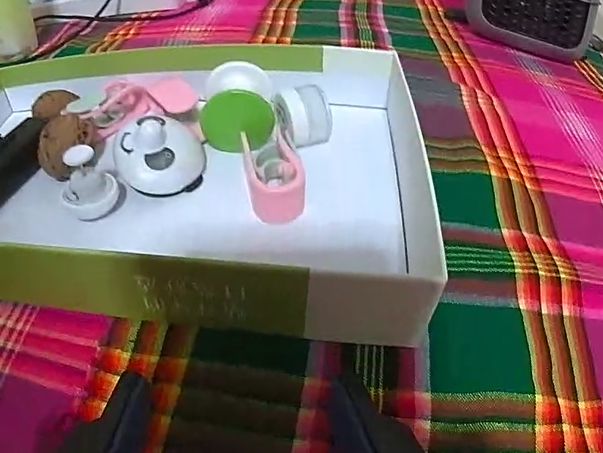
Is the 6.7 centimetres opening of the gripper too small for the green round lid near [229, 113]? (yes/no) no
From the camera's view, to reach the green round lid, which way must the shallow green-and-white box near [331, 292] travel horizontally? left
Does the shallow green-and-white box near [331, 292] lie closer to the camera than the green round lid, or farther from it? closer
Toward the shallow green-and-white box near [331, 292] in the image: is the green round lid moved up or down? down
